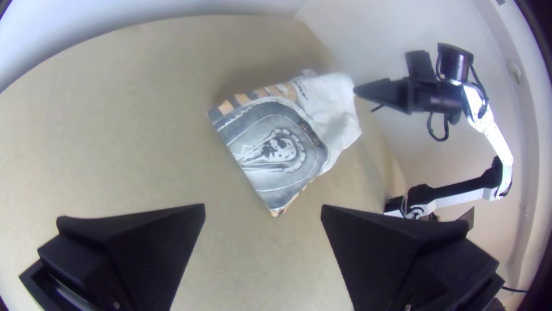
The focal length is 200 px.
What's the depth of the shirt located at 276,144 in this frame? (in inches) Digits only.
10.0
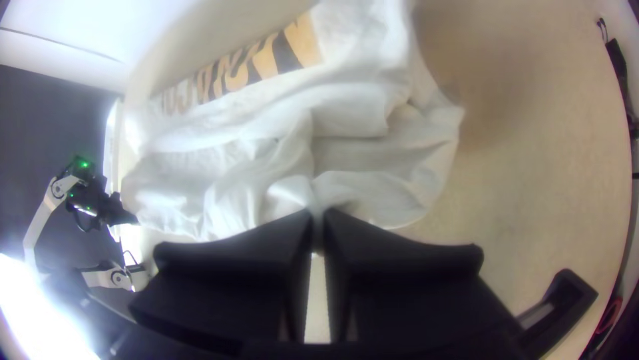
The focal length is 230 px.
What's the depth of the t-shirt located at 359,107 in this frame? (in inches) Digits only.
7.0
